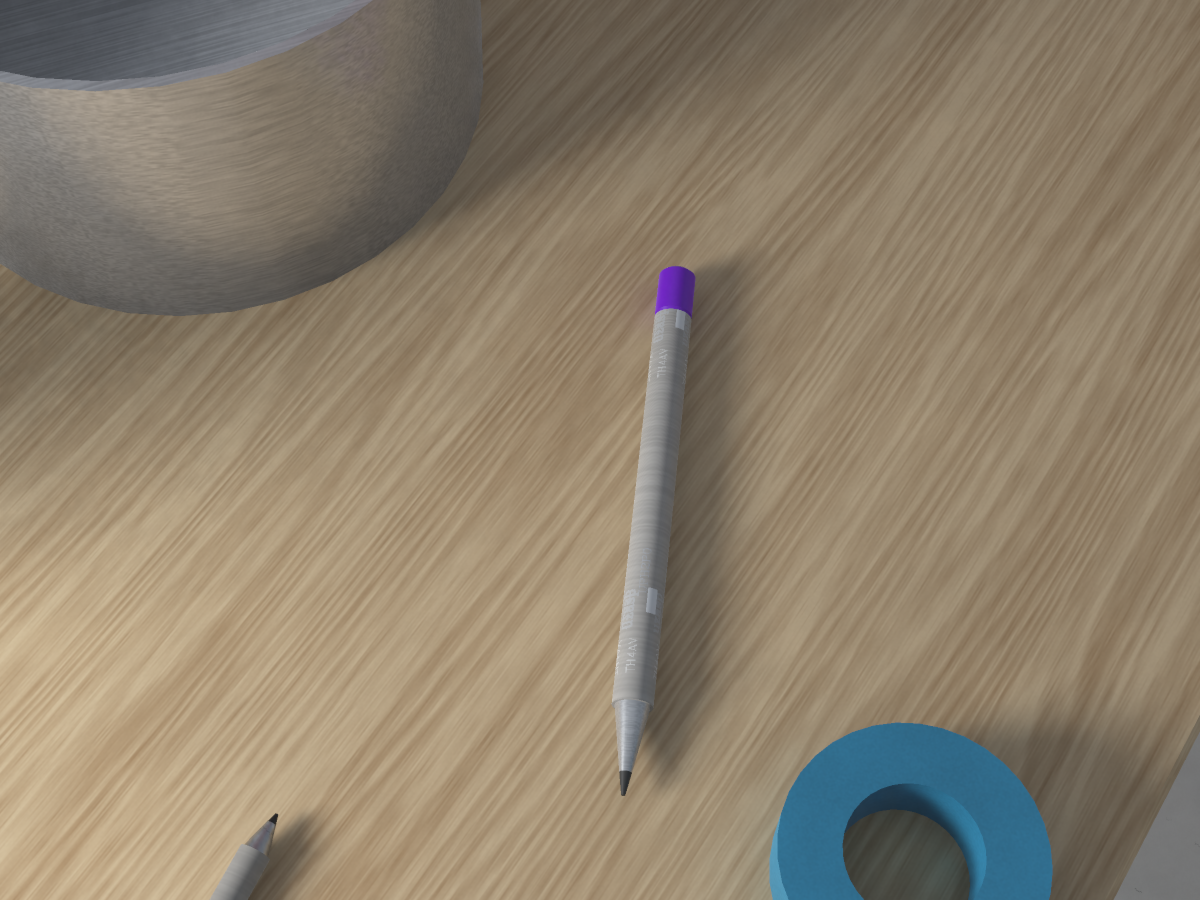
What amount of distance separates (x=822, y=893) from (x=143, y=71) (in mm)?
310

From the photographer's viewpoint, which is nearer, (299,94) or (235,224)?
(299,94)

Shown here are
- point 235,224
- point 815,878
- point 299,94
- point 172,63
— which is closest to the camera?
point 815,878

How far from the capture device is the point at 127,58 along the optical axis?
0.519m

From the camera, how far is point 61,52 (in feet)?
1.706

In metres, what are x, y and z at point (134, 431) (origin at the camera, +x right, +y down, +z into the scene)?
(-0.123, -0.005, 0.461)

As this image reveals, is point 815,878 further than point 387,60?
No

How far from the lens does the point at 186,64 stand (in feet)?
1.700

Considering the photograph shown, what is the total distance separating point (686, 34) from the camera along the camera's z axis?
0.531 metres

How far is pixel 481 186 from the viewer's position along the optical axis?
1.647 ft

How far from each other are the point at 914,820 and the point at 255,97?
23.0 centimetres

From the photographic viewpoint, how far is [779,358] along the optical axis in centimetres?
47.4

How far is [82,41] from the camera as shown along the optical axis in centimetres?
52.2

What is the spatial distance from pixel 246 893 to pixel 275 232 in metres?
0.169

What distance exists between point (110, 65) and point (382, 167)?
4.40 inches

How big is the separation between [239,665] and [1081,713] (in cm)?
20.6

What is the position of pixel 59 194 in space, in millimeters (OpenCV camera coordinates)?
(-134, -64, 433)

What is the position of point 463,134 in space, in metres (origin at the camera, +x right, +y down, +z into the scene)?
(-0.039, -0.090, 0.497)

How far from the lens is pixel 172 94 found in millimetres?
399

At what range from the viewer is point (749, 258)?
490 mm

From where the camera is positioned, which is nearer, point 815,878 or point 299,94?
point 815,878

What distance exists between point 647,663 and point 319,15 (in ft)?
0.767

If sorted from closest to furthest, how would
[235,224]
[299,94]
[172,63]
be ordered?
[299,94] → [235,224] → [172,63]
